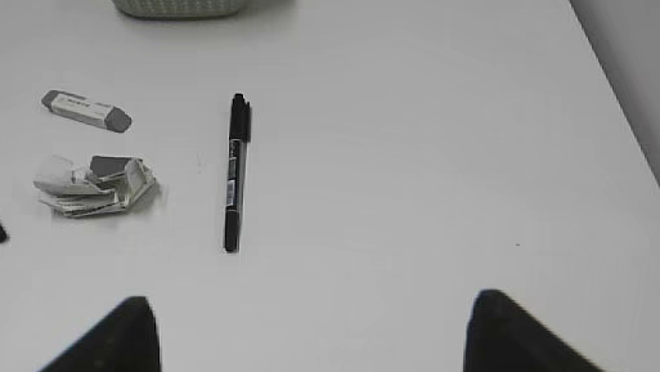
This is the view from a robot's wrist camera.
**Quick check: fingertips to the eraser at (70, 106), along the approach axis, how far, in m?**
0.353 m

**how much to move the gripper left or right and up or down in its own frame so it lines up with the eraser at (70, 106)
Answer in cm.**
left by 17.1 cm, down by 4.7 cm

